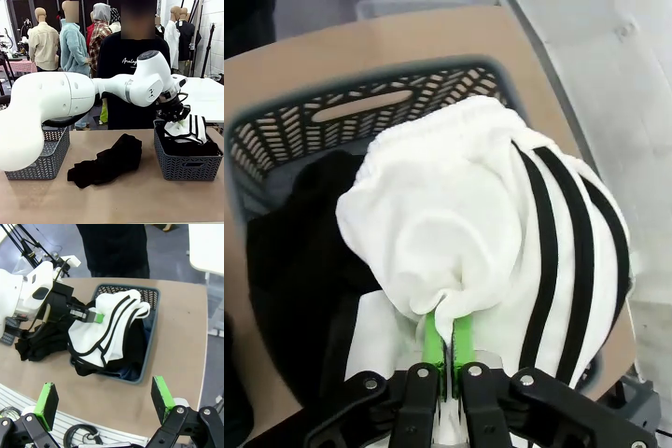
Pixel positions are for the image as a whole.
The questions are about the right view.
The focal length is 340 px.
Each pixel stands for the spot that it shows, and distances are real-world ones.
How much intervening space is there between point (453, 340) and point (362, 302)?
0.042 metres

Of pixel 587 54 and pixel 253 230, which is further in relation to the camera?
pixel 587 54

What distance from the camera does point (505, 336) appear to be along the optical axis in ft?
0.462

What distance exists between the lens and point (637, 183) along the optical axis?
54.97 inches

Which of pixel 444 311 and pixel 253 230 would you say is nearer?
pixel 444 311

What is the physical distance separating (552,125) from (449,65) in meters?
0.238

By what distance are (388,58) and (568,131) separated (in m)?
0.258

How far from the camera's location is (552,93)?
0.435 meters

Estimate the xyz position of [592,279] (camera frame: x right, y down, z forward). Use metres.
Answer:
(0.066, 0.025, 0.143)

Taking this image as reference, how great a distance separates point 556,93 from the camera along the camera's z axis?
1.577 metres

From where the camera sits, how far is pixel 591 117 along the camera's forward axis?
150.2cm

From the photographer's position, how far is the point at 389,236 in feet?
0.440

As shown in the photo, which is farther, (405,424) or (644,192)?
(644,192)

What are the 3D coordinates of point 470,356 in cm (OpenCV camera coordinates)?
(0.8, 4.6, 11.3)

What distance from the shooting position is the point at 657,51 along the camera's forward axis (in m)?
1.047

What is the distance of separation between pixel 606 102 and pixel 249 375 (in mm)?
1615

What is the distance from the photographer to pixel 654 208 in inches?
53.30
